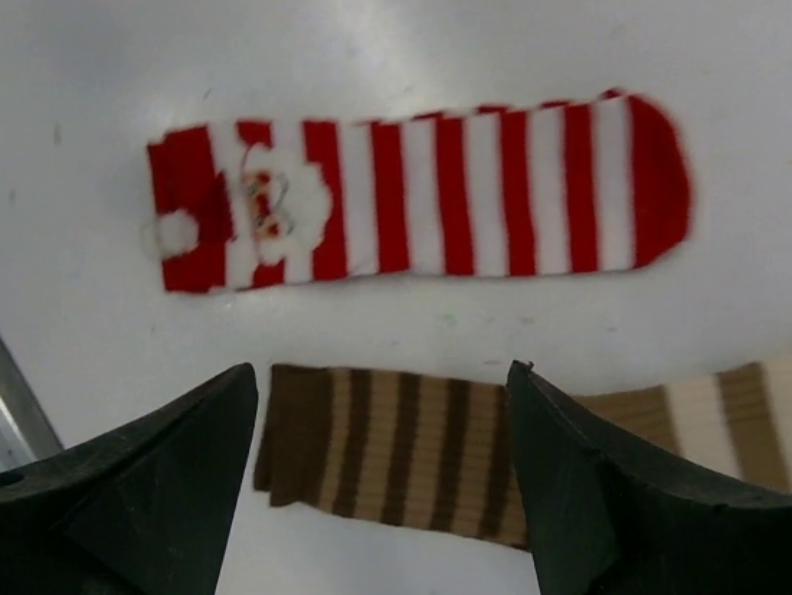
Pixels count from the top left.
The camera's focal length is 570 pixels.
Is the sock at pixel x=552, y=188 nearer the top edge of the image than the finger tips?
Yes.
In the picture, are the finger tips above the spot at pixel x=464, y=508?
Yes.
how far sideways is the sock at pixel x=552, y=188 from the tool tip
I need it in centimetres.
It comes to 7.8 cm to the right.
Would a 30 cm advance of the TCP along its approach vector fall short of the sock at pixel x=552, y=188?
No.
